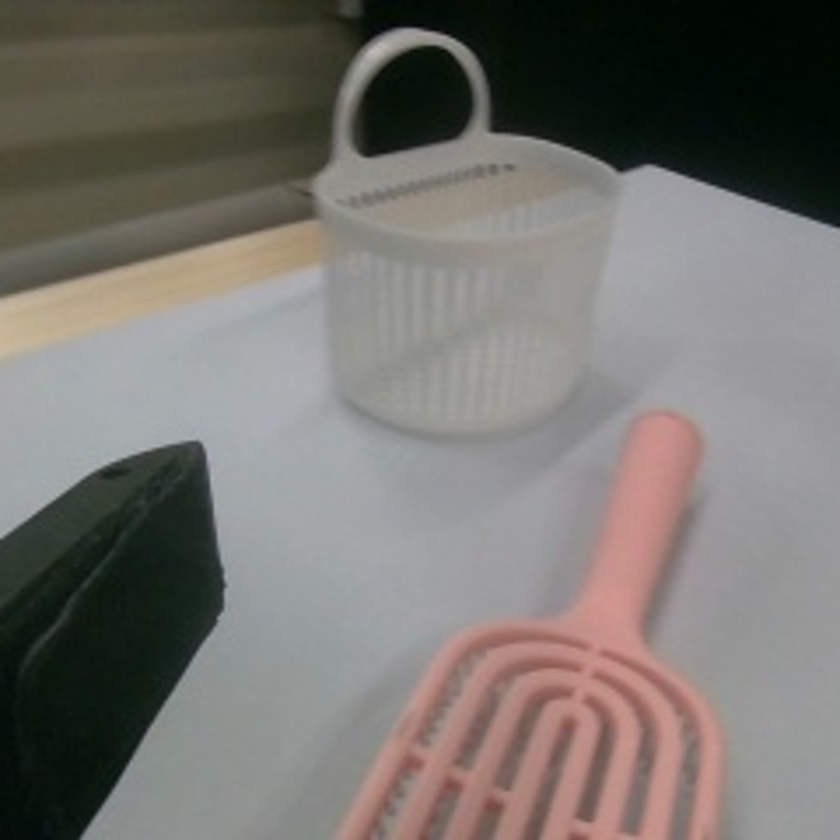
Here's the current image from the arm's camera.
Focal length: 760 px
Prompt: The basket width?
Response: 4.6 inches wide.

Prompt: How far back from the lens is the basket?
Response: It's 10.6 inches away.

Prompt: Estimate the distance between the camera and the brush.
Response: 7.6 inches, roughly.

